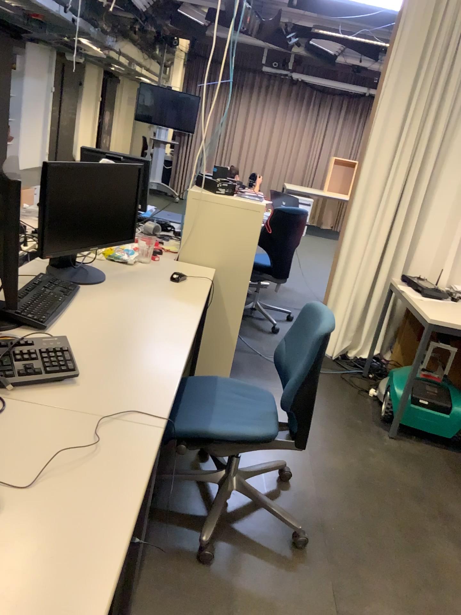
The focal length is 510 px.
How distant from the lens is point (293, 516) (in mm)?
2139

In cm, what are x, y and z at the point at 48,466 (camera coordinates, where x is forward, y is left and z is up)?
(106, 38, -33)

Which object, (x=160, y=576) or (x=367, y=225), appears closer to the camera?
(x=160, y=576)

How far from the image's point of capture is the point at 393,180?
3389mm

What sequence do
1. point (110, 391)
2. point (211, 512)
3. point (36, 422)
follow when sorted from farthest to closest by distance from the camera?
1. point (211, 512)
2. point (110, 391)
3. point (36, 422)

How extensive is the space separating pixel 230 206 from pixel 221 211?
6 cm

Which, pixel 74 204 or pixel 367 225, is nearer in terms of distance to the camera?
pixel 74 204

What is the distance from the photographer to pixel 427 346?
2768mm

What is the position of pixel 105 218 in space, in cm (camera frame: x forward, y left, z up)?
(222, 55, 38)

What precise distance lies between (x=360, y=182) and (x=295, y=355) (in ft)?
6.21

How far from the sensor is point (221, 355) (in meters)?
3.03

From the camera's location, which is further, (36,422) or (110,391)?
(110,391)

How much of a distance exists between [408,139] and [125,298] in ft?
7.38

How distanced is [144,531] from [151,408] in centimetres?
53

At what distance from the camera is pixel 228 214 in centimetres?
271

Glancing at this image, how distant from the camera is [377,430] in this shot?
9.68 feet

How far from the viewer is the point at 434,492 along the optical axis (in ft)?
8.14

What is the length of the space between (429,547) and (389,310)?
1.84 m

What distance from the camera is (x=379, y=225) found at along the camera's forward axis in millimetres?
3484

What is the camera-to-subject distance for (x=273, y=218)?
145 inches

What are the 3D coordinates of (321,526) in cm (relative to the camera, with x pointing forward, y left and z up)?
(213, -38, -92)

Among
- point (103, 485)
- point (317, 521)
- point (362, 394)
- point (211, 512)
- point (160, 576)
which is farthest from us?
point (362, 394)

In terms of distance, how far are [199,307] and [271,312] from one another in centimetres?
242
